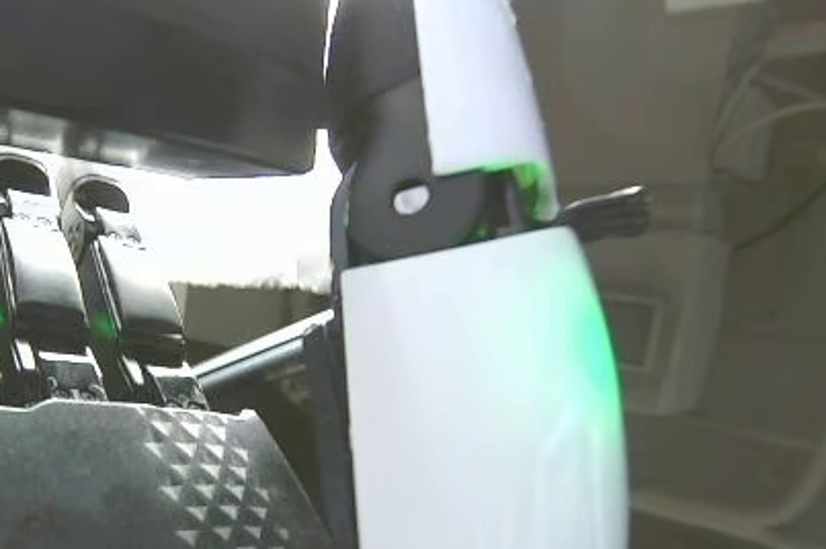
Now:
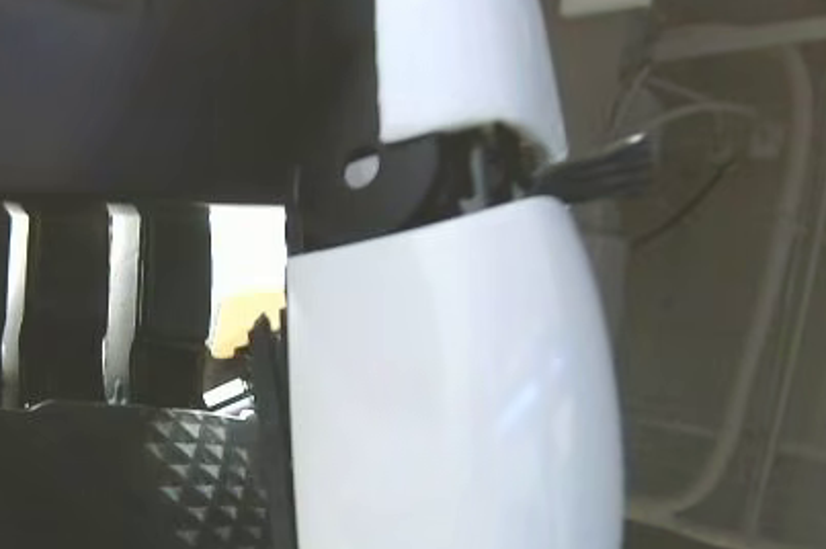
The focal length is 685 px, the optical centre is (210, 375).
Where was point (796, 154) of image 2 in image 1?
out of view
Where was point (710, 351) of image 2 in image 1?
[814, 360]
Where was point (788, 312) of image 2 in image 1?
out of view
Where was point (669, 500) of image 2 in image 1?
[762, 515]
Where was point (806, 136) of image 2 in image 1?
out of view
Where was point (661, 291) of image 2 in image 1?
[763, 297]
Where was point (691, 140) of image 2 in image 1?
[802, 141]
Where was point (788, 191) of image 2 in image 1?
out of view
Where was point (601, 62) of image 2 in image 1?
[708, 61]
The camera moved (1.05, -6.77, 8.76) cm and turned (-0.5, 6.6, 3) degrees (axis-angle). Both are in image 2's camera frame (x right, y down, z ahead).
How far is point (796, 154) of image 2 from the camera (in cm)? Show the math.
Match in image 1: out of view, so can't triangulate
Estimated depth ≈ 163.1 cm
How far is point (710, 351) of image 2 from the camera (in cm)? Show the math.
Match in image 1: (814, 360)
Lens distortion: too large to triangulate
Estimated depth ≈ 187.5 cm
